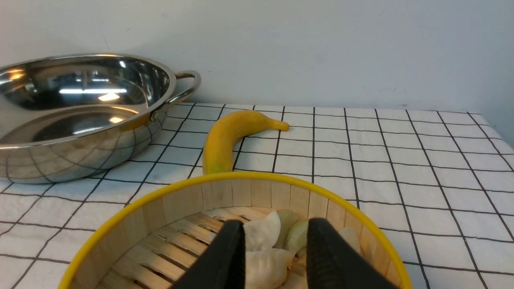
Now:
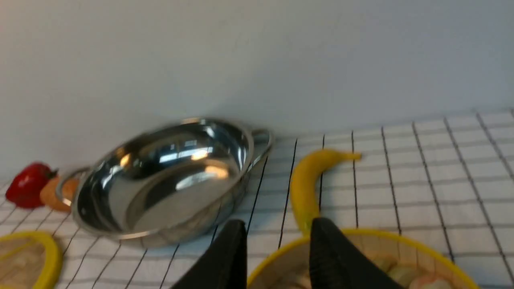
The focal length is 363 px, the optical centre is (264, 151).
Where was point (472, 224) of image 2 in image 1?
[385, 202]
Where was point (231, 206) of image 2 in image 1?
[130, 149]
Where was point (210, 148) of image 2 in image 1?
[123, 91]
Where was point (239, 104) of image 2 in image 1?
[168, 49]
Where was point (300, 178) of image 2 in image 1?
[218, 132]
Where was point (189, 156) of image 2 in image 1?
[97, 95]
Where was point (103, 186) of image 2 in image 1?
out of view
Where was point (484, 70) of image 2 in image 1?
[421, 65]
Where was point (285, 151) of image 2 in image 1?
[209, 111]
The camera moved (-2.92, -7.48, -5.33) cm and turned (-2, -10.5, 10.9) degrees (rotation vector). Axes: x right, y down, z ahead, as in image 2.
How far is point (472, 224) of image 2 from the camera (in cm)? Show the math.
In image 1: (385, 202)
Lens distortion: small
Without the rotation = (385, 202) rotated by (2, 10.5, -10.9) degrees = (471, 161)
Disparity in y = 161 - 224 = -63 px
Pixels from centre = 161 - 151 = 10 px
Depth = (focal length * move down - pixels from centre * move ahead) / disparity = (363 * (-7.48) - 10 * (-5.33)) / (-63) = (-2715.24 - (-53.3)) / (-63) = -2661.94 / (-63) = 42.3 cm
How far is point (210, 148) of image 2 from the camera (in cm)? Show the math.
In image 1: (123, 91)
Lens distortion: small
Without the rotation = (123, 91) rotated by (2, 10.5, -10.9) degrees = (185, 102)
Disparity in y = 102 - 148 = -46 px
Pixels from centre = 102 - 151 = -49 px
Depth = (focal length * move down - pixels from centre * move ahead) / disparity = (363 * (-7.48) - (-49) * (-5.33)) / (-46) = (-2715.24 - 261.17) / (-46) = -2976.41 / (-46) = 64.7 cm
